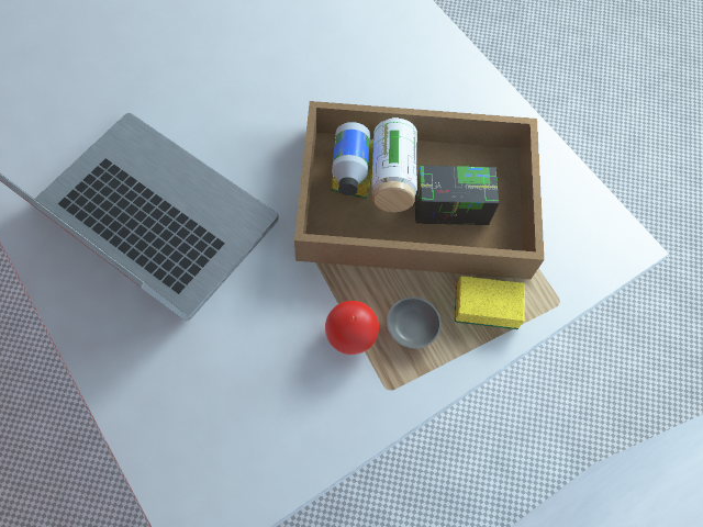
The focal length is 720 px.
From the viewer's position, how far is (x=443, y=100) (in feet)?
4.29

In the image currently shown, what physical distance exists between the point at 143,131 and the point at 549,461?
1.32m

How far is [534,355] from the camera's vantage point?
2012mm

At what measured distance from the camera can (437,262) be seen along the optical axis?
1.14 m

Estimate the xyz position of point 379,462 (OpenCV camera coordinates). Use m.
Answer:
(0.072, 0.516, 1.872)

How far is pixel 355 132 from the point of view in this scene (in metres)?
1.15

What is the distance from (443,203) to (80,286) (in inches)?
23.00

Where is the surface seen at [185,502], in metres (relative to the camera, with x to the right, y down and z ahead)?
(-0.232, 0.333, 1.003)

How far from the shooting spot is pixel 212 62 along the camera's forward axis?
1321 mm

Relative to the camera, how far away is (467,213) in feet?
3.82

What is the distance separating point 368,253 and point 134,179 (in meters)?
0.41

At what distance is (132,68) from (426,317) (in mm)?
701

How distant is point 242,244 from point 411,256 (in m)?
0.27

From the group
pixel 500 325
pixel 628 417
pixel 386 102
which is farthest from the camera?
pixel 628 417

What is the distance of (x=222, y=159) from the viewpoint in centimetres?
123.6

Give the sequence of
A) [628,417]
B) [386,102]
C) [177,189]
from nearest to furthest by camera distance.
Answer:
[177,189] → [386,102] → [628,417]

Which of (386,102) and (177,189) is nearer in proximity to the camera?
(177,189)

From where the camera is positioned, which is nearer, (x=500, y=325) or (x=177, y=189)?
(x=500, y=325)

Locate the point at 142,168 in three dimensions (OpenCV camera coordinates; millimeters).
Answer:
(-352, -160, 1208)

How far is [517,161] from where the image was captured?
1.26 m

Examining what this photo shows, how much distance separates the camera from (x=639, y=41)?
249.8cm

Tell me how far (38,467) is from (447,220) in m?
1.29
